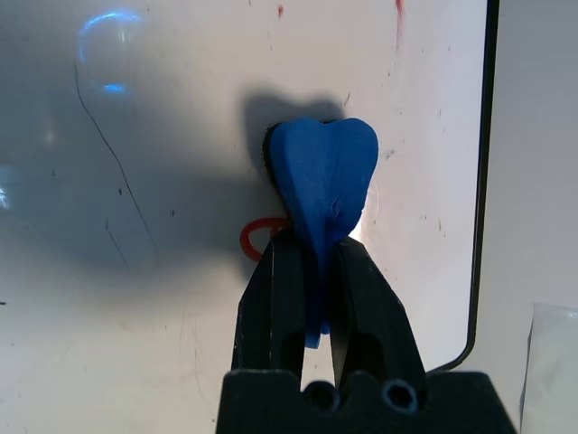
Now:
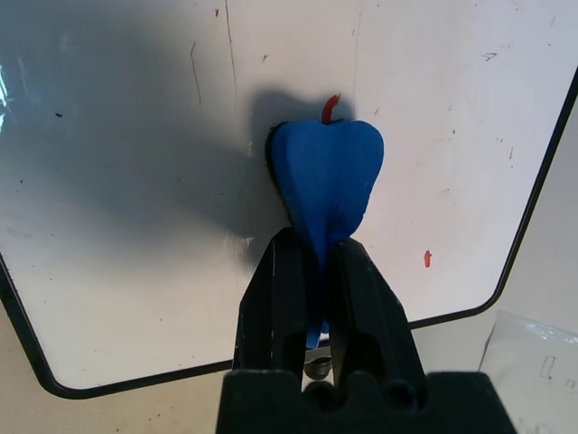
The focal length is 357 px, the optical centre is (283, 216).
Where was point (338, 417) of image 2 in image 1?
on the gripper
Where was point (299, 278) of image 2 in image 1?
on the gripper
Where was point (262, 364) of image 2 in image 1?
on the gripper
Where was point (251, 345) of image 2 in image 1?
on the gripper
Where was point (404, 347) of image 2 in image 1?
on the gripper
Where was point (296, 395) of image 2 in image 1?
on the gripper
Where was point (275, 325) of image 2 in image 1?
on the gripper
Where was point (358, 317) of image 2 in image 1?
on the gripper
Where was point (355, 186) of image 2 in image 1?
on the gripper
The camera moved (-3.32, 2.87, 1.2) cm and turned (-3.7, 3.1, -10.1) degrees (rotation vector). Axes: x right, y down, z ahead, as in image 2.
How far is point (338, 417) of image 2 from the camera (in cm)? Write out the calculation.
Same point in image 1: it moves with the camera, so can't triangulate
Estimated depth ≈ 5.8 cm
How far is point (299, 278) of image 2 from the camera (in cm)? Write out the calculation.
Same point in image 1: it moves with the camera, so can't triangulate
Estimated depth ≈ 9.1 cm
